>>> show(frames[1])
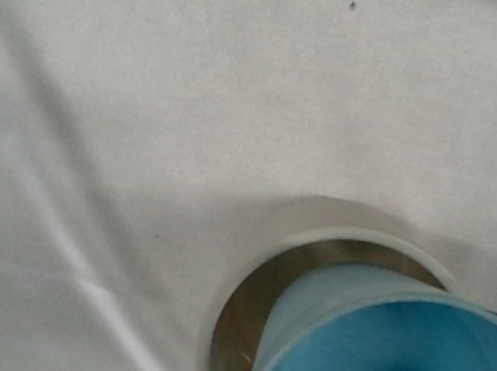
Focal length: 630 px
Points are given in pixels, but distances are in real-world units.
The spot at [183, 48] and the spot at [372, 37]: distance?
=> 81 mm
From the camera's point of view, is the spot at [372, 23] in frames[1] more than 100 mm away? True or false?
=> true
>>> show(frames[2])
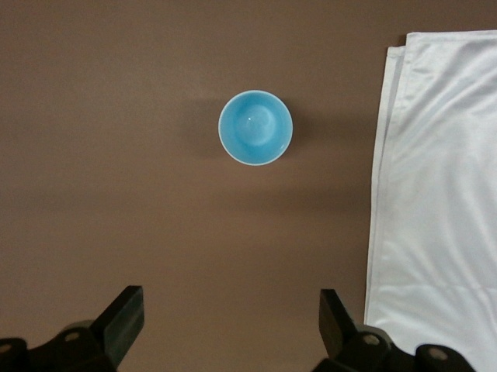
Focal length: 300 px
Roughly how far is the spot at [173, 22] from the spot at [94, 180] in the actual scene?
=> 230 mm
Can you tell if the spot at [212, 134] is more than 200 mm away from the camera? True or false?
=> true
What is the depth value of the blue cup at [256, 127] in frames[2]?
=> 387 mm
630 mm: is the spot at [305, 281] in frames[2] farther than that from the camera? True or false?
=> false
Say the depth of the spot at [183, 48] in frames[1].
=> 272 mm
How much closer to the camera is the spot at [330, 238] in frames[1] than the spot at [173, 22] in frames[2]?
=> 91 mm
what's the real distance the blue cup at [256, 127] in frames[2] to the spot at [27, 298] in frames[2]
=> 432 mm
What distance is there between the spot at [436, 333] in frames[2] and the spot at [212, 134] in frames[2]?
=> 450 mm
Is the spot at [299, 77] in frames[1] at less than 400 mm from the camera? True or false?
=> true
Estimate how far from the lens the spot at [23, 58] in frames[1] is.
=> 277 mm
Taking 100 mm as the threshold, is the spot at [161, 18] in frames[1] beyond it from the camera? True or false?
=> true
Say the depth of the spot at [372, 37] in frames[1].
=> 266 mm
